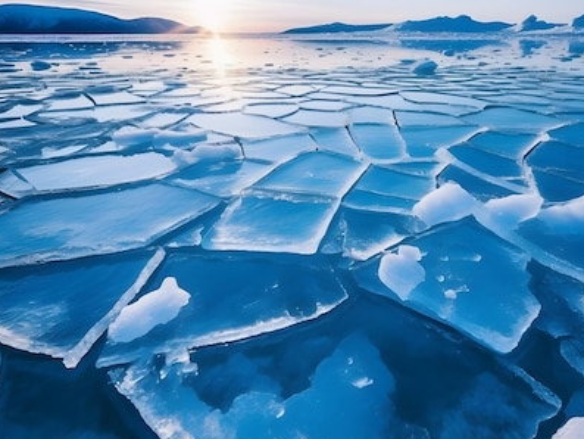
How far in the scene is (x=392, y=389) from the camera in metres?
1.01

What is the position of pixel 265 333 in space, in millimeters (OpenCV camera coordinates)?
(-67, 328, 1237)

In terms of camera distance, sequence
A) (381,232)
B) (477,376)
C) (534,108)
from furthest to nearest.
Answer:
(534,108)
(381,232)
(477,376)

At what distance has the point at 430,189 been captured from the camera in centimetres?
209

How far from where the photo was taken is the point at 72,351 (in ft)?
4.05

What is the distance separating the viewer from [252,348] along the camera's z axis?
119 cm

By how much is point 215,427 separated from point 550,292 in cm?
107

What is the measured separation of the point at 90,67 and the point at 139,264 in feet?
33.0

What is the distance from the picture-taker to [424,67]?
7.40m

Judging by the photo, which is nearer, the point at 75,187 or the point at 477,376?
the point at 477,376

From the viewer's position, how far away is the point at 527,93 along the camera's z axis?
4.69 m

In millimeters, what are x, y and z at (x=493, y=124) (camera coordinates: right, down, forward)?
(1715, -807, 3284)

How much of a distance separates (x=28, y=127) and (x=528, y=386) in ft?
14.2

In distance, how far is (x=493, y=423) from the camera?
0.89 m

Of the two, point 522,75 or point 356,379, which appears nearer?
point 356,379

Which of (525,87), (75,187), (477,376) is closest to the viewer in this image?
(477,376)

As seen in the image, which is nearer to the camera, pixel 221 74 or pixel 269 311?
pixel 269 311

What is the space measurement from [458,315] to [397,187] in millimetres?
1042

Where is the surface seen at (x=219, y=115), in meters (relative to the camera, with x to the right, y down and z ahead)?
(-0.68, -1.03, 4.25)

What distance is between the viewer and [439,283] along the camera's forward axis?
1354mm

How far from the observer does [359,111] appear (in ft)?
13.3

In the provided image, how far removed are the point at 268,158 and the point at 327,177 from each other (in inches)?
23.3

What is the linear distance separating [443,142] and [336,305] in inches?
81.0
